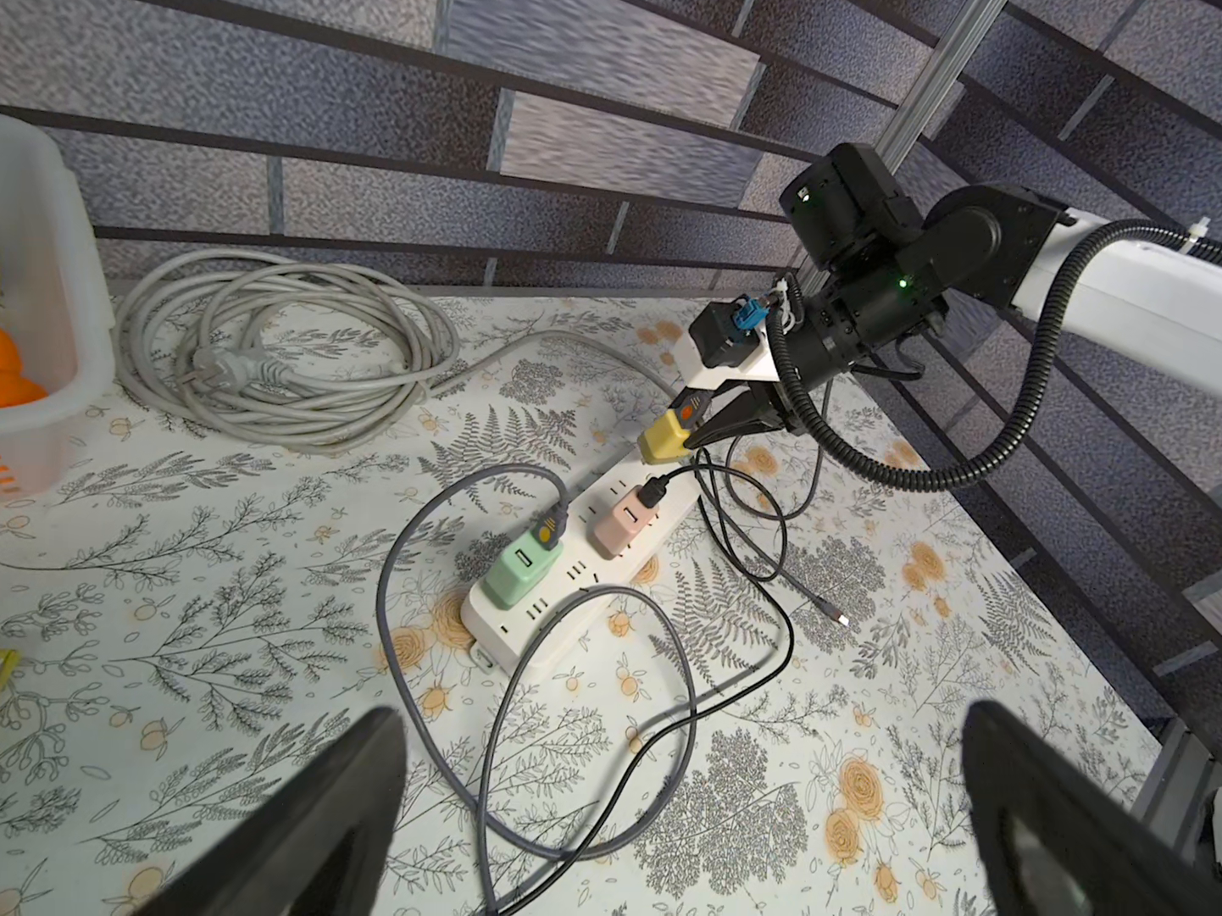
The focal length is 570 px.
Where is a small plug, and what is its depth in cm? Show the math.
Pixel: (630, 515)
Opposite edges: (596, 548), (645, 504)
Apparent span = sqrt((645 - 596)^2 + (548 - 504)^2) = 66 px
True span: about 4.9 cm
Distance from the camera = focal length * true span / apparent span = 570 * 4.9 / 66 = 42.3 cm
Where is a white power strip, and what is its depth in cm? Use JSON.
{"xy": [501, 628], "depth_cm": 38.0}
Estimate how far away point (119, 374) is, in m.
0.401
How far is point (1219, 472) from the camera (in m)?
0.611
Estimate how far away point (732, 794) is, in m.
0.400
